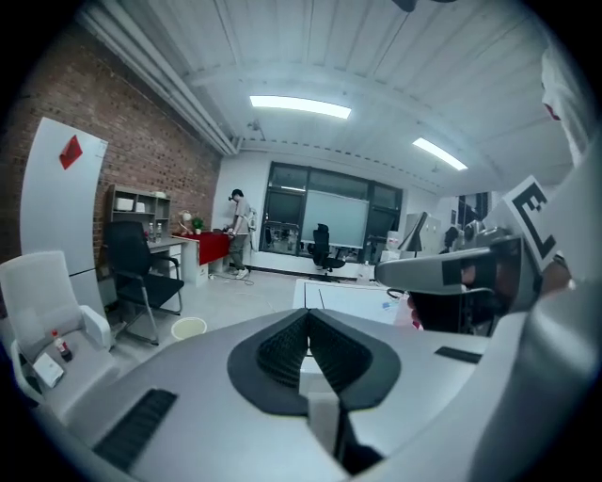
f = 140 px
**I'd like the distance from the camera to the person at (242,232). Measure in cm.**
242.0 cm, roughly.

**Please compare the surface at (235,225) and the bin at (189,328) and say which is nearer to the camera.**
The closer one is the bin at (189,328).

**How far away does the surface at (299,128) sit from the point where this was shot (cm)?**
The surface at (299,128) sits about 219.7 cm away.

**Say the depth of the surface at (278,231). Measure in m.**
About 3.294 m.

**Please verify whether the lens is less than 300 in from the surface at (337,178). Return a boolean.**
True

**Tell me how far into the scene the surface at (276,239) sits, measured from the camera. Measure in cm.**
That's 330.9 cm.

